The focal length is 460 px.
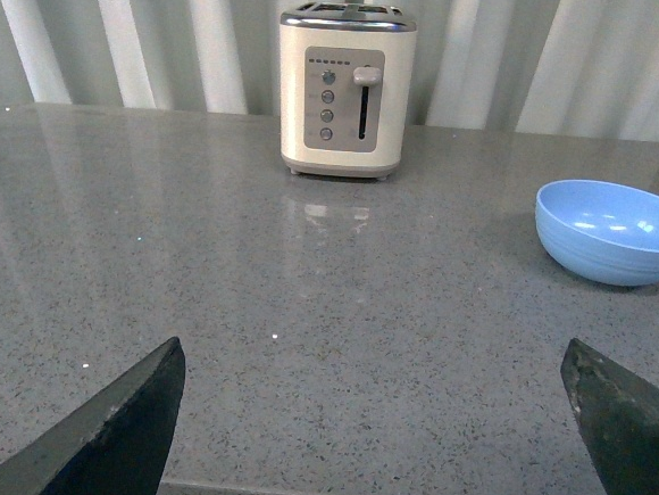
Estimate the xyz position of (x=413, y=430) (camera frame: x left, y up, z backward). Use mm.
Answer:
(-48, -105, -258)

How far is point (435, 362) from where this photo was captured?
12.02 inches

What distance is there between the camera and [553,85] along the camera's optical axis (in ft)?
2.456

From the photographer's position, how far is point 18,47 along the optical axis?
2.561 feet

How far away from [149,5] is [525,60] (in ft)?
2.039

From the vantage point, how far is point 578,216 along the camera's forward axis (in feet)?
1.481

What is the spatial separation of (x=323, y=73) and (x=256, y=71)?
1.122 ft

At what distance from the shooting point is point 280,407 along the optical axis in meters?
0.267

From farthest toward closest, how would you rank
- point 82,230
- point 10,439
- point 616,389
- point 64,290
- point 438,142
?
1. point 438,142
2. point 82,230
3. point 64,290
4. point 10,439
5. point 616,389

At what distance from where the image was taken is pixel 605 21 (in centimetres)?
70.3

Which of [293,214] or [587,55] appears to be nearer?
[293,214]

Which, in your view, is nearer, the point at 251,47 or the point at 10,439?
the point at 10,439

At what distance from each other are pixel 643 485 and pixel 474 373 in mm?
228

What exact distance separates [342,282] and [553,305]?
172mm

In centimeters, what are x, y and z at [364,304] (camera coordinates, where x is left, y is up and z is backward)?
(-2.7, -4.5, -35.7)

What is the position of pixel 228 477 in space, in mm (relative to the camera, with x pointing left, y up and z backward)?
(52, -119, -229)

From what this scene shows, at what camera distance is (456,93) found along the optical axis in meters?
0.762

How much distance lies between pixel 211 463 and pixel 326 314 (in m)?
0.140

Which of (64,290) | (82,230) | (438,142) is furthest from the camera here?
(438,142)

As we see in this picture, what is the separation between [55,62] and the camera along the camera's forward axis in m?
0.794

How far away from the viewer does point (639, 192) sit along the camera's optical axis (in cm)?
42.9

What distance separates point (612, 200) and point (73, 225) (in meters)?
0.532

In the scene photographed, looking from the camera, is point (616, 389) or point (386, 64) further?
point (386, 64)
